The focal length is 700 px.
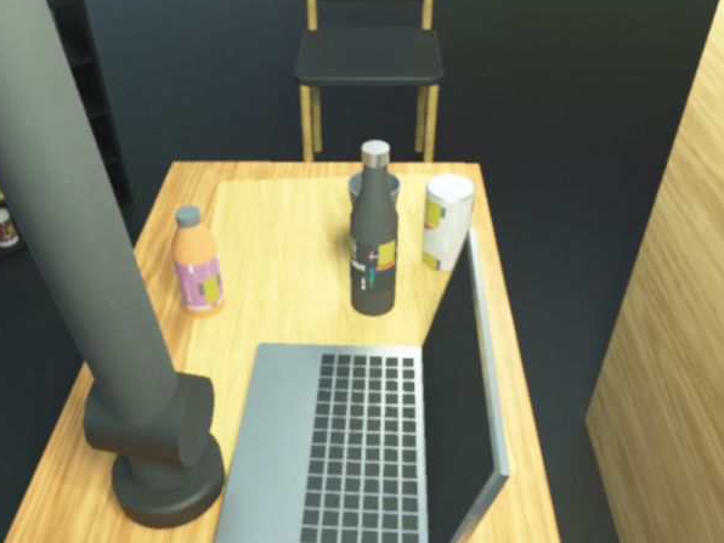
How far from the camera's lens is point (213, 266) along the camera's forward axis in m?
0.866

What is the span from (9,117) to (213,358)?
508mm

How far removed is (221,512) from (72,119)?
42.1 cm

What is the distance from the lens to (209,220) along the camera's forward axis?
107.8 centimetres

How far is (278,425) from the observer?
2.477 ft

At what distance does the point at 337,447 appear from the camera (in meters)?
0.732

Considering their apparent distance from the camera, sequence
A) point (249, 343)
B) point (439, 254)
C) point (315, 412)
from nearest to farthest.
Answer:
point (315, 412) < point (249, 343) < point (439, 254)

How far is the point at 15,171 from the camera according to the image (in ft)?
1.324

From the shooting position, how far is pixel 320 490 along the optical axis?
2.272ft

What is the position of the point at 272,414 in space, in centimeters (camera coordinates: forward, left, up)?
(76.7, 9.9, -15.8)

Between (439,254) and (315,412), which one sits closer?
(315,412)

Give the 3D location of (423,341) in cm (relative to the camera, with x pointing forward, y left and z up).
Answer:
(83.2, -7.3, -8.4)

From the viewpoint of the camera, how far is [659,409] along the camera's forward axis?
1236 mm

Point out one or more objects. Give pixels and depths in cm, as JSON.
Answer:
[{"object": "bottle", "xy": [197, 265], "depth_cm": 84.9}, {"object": "can", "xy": [446, 220], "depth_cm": 92.1}, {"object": "laptop", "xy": [367, 452], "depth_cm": 72.8}]

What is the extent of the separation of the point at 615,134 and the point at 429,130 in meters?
0.965

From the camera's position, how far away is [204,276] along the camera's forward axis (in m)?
0.863

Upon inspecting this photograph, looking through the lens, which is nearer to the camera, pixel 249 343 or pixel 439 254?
pixel 249 343

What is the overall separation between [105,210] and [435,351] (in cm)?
41.7
